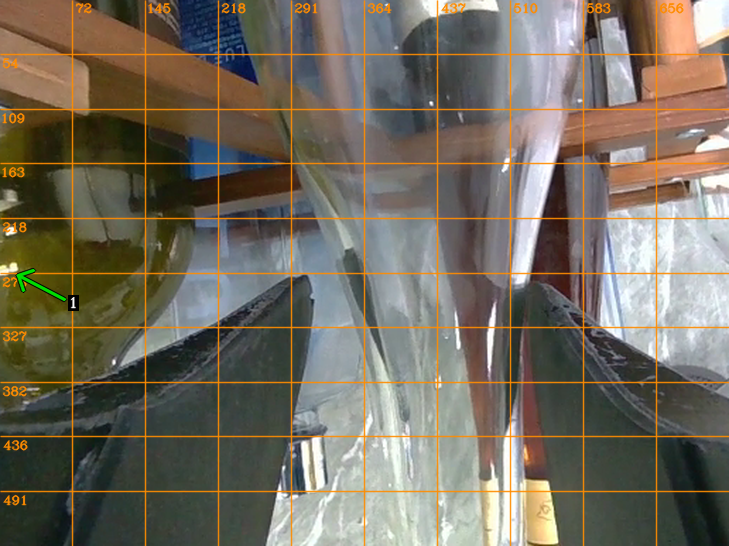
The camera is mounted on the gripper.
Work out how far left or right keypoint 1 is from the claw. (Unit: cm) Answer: Left: 8.6 centimetres
